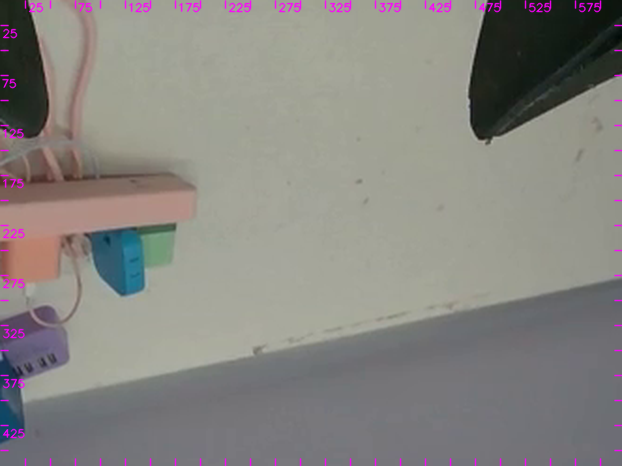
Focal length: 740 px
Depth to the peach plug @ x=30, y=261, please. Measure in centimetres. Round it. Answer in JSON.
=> {"result_cm": 52}
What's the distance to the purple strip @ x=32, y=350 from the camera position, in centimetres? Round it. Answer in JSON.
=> {"result_cm": 63}
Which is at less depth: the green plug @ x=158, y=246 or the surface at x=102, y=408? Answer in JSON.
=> {"result": "green plug @ x=158, y=246"}
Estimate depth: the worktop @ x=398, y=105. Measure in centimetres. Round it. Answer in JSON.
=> {"result_cm": 66}
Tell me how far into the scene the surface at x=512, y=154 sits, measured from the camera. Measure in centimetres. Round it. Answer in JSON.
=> {"result_cm": 75}
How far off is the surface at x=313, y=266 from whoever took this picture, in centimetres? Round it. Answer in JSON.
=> {"result_cm": 74}
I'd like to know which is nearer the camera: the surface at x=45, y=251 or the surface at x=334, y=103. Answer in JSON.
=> {"result": "surface at x=45, y=251"}
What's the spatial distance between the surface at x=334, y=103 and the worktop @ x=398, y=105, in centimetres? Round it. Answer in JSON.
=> {"result_cm": 6}
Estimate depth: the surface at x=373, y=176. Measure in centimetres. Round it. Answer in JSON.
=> {"result_cm": 70}
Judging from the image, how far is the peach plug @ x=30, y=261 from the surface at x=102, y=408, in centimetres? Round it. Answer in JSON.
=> {"result_cm": 27}
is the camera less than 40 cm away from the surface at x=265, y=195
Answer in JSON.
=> {"result": false}
